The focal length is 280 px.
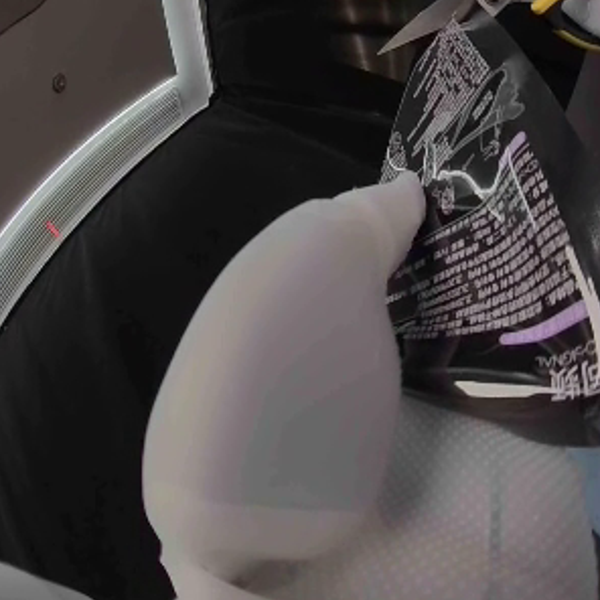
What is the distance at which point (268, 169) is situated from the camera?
1106 millimetres

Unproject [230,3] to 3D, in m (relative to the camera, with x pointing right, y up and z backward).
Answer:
(-0.393, 1.125, -1.008)

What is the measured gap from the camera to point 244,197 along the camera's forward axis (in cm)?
103.0

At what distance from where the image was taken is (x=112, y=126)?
3.332 feet

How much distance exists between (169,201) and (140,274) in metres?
0.31

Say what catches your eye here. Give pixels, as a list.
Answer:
- packet (505, 234)

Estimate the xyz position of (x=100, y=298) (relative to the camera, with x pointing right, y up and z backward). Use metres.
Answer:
(-0.702, -0.018, -0.847)

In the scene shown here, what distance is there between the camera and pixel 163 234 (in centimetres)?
97.0

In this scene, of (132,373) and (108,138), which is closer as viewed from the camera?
(132,373)

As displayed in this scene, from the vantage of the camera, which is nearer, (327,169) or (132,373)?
(132,373)

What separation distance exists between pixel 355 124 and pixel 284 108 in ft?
1.28

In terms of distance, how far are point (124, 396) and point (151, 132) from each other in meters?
1.05

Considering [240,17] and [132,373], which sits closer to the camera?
[132,373]

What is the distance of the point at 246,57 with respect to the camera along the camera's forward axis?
47.22 inches

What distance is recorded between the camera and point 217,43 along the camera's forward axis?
1.20 meters

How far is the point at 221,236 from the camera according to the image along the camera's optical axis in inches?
37.16

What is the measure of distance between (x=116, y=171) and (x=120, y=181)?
44 millimetres

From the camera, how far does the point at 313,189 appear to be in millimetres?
1020
